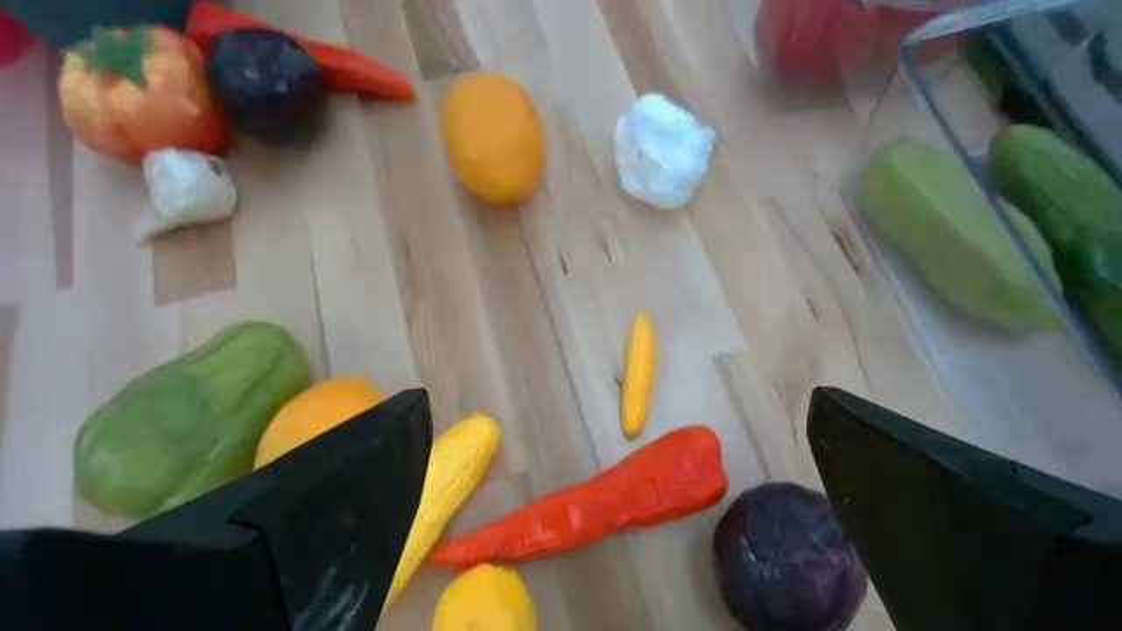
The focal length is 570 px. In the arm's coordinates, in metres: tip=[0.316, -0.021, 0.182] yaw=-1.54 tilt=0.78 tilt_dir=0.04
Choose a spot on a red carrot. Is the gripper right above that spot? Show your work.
Red carrot: pixel (588, 502)
Spot straight below the gripper: (595, 505)
Gap right in the picture ≈ -0.003 m
Gap up in the picture ≈ 0.001 m
Picture right, in the arm's axes = (cos(yaw), sin(yaw)) = (cos(-1.54), sin(-1.54)) = (0.031, -1.000)
Picture up, in the arm's axes = (-sin(yaw), cos(yaw)) = (1.000, 0.031)
Move = gap right × picture right + gap up × picture up = -0.003 × (0.031, -1.000) + 0.001 × (1.000, 0.031) = (0.001, 0.003) m
New position = tip + move = (0.316, -0.021) + (0.001, 0.003) = (0.317, -0.018) m
Distance to move = √(0.001² + 0.003²) = 0.003 m
Lined up (within 0.02 m)? 0.003 < 0.02, so yes
